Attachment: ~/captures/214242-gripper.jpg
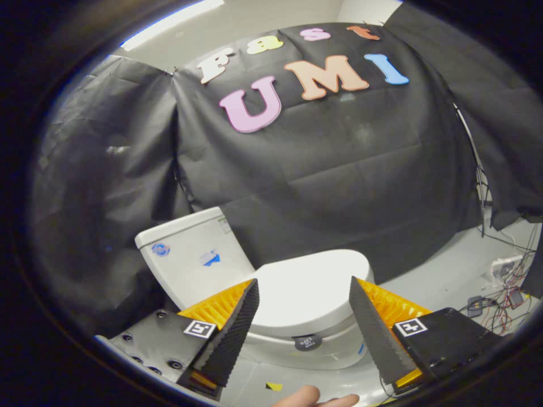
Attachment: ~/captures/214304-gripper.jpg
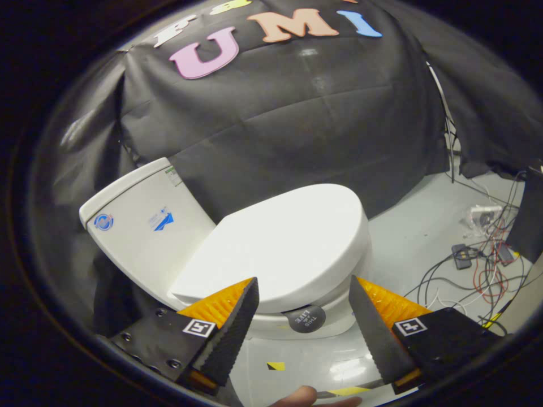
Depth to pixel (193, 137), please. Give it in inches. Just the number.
25.9
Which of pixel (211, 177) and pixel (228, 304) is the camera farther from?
pixel (211, 177)
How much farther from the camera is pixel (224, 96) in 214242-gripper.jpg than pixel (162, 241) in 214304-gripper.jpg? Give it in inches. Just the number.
15.3
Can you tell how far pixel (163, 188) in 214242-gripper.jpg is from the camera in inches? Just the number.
30.2
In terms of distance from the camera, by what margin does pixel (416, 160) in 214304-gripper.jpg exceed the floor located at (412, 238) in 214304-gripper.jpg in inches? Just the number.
4.2
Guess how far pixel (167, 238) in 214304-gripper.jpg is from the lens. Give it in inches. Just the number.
17.4
